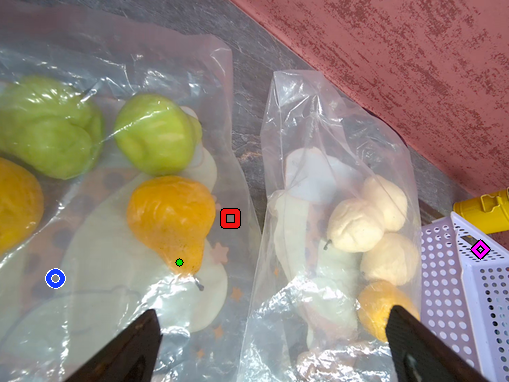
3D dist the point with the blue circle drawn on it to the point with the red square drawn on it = 15.8 cm
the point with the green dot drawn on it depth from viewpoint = 21.7 cm
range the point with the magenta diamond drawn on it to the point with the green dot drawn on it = 59.7 cm
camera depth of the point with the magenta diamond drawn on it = 45.0 cm
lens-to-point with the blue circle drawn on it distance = 19.9 cm
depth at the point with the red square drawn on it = 28.3 cm
